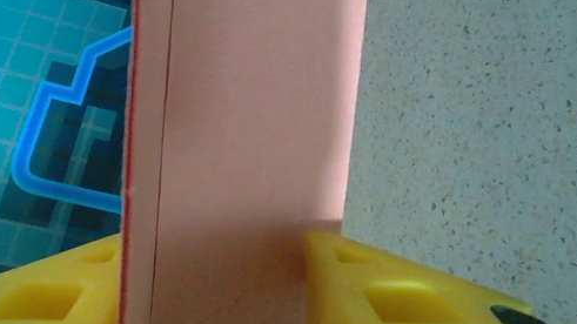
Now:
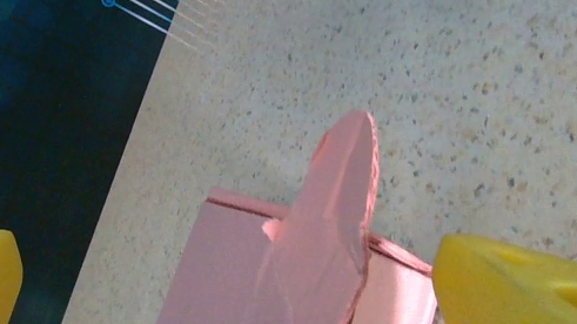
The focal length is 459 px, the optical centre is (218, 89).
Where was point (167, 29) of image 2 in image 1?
hidden
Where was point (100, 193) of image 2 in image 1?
hidden
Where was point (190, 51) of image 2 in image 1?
hidden
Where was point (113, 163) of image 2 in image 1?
hidden
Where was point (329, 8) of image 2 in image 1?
out of view
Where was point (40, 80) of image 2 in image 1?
hidden
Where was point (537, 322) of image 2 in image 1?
on the gripper
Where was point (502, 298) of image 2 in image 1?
on the gripper
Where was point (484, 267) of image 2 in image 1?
on the gripper
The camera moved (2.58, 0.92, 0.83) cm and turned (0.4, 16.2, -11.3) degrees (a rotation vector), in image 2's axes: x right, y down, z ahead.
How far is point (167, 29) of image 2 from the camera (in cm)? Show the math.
Match in image 1: hidden, so can't triangulate
Depth ≈ 60.8 cm
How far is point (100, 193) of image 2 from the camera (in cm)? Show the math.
Match in image 1: hidden, so can't triangulate
Depth ≈ 50.0 cm
